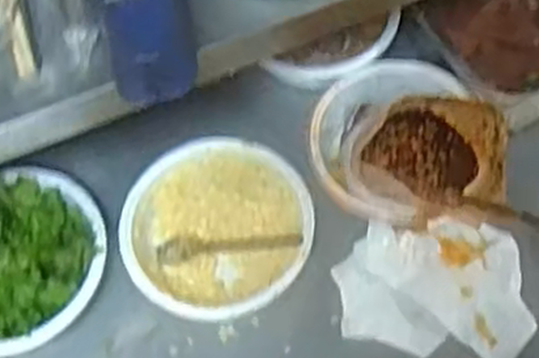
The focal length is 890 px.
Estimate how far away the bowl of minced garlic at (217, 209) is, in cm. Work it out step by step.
Endpoints: (118, 230), (315, 230)
Physical size: about 18.2 cm
Apparent size = 315 - 118 = 197 px
Depth = focal length * physical size / apparent size = 890 * 18.2 / 197 = 82.2 cm
